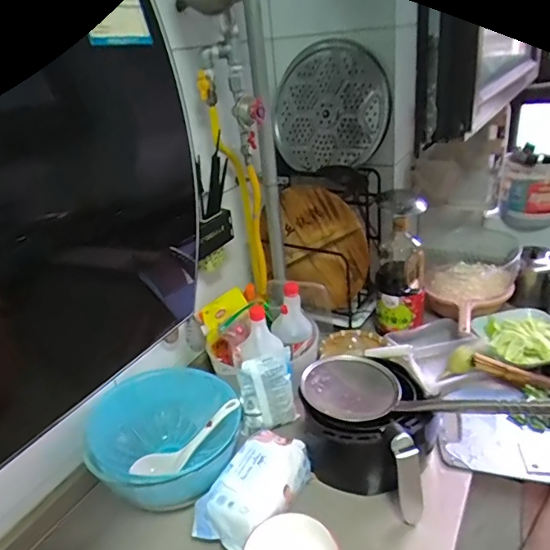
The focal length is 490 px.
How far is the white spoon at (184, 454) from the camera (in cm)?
81.8
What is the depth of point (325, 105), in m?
1.113
